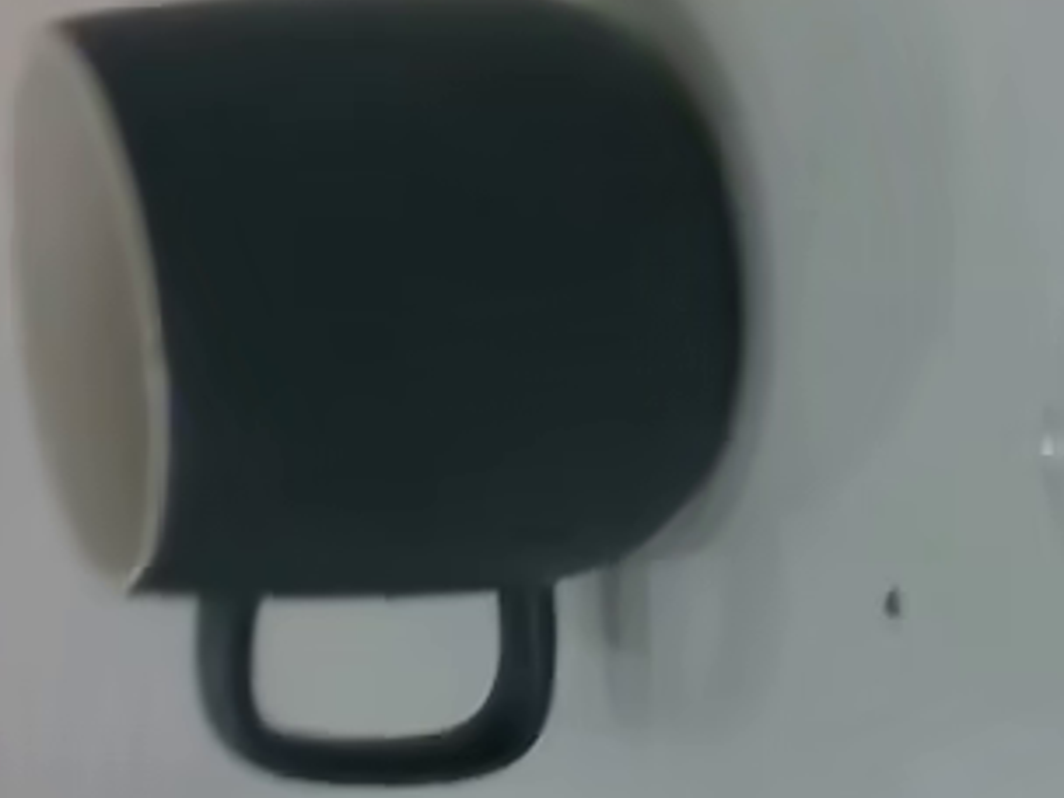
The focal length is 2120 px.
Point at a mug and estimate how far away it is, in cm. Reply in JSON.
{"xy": [379, 257], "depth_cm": 28.1}
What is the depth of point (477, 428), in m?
0.294
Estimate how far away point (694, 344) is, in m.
0.312
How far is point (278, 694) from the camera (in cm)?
53.2
